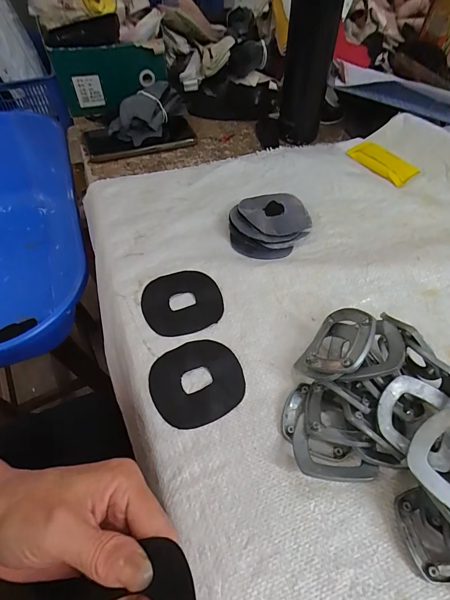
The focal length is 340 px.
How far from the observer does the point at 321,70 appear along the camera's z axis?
0.486 metres

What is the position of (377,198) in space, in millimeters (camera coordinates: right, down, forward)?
(211, -140, 468)

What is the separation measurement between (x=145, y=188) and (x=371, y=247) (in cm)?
30.6

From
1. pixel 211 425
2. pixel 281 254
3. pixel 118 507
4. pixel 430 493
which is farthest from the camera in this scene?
pixel 281 254

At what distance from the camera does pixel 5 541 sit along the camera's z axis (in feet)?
0.539

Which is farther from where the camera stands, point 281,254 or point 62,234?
point 62,234

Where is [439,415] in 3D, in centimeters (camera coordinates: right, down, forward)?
(14.5, 7.9, 22.5)

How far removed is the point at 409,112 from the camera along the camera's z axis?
52.2cm

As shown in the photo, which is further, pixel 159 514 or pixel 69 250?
pixel 69 250

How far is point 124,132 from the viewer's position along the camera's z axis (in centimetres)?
51.9

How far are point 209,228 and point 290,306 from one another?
0.148 m

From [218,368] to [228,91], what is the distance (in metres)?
0.561

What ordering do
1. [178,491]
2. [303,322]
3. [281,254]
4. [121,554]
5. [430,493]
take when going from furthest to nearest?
[281,254] > [303,322] > [178,491] > [430,493] > [121,554]

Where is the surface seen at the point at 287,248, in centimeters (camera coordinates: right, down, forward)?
(7.5, -6.0, 40.4)

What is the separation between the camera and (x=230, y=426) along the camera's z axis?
0.283 metres

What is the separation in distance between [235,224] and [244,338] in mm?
144

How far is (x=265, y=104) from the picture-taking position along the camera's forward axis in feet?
2.073

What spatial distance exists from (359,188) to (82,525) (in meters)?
0.485

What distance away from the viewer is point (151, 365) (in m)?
0.315

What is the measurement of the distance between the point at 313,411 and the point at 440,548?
0.123m

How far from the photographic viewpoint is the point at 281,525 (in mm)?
242

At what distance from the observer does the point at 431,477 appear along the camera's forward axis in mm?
216

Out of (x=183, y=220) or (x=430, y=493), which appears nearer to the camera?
(x=430, y=493)
